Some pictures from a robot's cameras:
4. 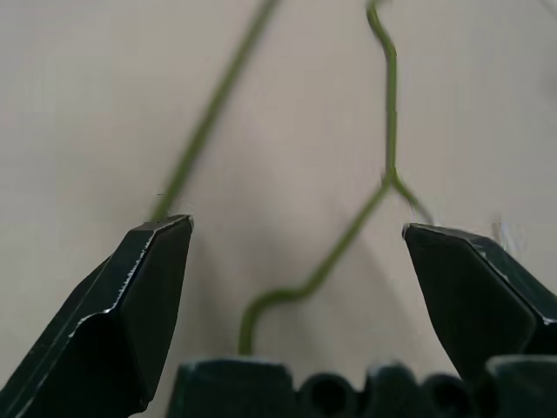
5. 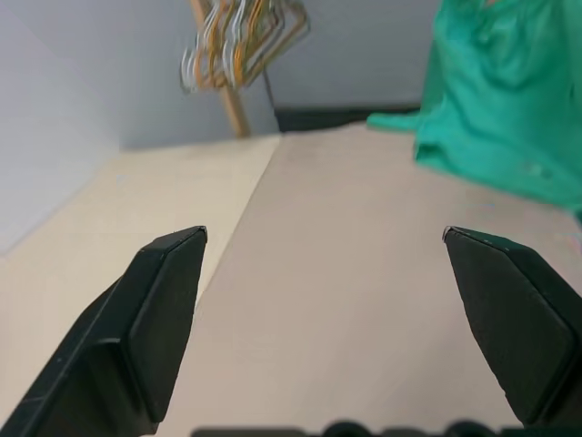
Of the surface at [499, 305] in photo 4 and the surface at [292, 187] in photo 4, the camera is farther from the surface at [292, 187] in photo 4.
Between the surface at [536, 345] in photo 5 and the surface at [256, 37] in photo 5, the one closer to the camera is the surface at [536, 345] in photo 5.
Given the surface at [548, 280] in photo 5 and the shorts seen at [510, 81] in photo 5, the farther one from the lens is the shorts seen at [510, 81] in photo 5.
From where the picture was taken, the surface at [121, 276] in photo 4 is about 6.2 cm away.
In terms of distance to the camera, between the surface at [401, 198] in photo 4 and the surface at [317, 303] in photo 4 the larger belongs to the surface at [401, 198] in photo 4.
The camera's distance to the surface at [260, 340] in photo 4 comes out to 11.6 cm.
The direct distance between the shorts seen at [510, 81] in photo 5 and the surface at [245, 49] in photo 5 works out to 38.4 cm.
